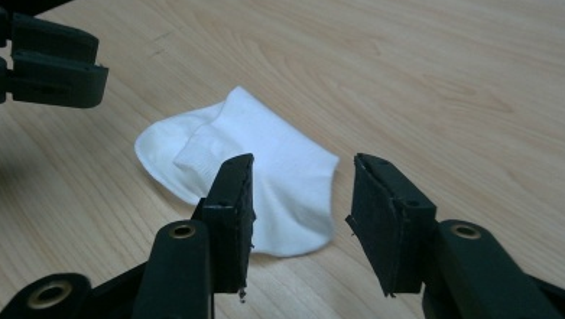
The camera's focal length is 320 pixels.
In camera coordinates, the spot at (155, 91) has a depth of 23.7 cm.
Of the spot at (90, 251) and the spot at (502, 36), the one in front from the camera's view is the spot at (90, 251).
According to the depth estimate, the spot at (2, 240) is 16.7 cm from the camera.
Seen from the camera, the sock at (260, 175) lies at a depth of 17.1 cm.
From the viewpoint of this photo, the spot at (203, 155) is 17.0 cm away.
